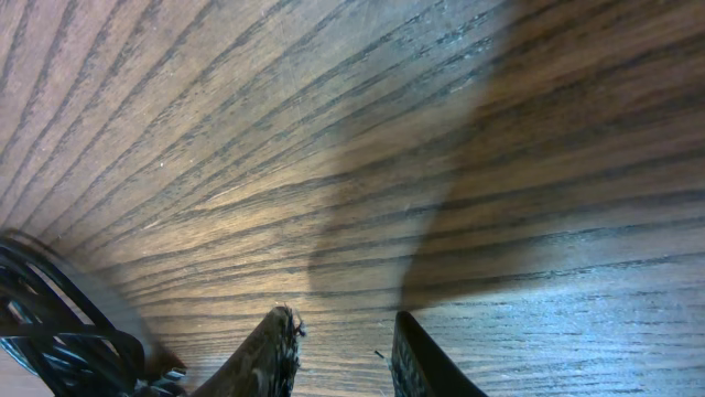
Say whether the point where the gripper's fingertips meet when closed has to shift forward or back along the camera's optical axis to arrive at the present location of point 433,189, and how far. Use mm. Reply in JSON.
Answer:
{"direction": "back", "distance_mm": 17}

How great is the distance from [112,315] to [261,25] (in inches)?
6.99

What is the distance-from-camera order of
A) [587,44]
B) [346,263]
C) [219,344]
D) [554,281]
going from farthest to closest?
1. [219,344]
2. [346,263]
3. [554,281]
4. [587,44]

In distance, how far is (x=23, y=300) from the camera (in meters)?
0.16

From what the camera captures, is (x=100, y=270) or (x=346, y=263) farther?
(x=100, y=270)

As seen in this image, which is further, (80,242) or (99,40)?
(80,242)

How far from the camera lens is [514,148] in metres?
0.07

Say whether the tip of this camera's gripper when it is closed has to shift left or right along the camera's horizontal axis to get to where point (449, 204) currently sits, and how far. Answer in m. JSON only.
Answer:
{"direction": "right", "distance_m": 0.022}

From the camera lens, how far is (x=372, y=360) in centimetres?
11.8

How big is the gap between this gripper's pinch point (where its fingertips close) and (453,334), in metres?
0.03

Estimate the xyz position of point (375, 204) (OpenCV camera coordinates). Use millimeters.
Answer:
(6, 2, 86)

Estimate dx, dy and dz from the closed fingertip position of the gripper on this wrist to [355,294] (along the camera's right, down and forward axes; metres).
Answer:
(0.002, -0.006, 0.010)

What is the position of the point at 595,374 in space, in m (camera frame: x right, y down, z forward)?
(0.061, 0.044, 0.087)

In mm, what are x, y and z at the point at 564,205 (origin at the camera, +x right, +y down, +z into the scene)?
(42, 2, 69)

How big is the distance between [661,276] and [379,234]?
58mm

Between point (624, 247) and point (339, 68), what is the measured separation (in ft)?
0.22

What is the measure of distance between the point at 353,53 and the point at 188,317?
0.13 metres

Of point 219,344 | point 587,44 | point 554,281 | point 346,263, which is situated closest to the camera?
point 587,44

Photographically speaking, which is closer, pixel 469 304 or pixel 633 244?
pixel 633 244

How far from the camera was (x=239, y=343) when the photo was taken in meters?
0.15

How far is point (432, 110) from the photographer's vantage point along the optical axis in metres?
0.07

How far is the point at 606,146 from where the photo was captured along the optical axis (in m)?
0.06

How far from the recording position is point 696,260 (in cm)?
6.5

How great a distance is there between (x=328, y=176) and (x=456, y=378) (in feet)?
0.17

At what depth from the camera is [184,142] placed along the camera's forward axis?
0.327ft

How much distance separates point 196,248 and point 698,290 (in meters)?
0.13

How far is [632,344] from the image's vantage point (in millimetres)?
79
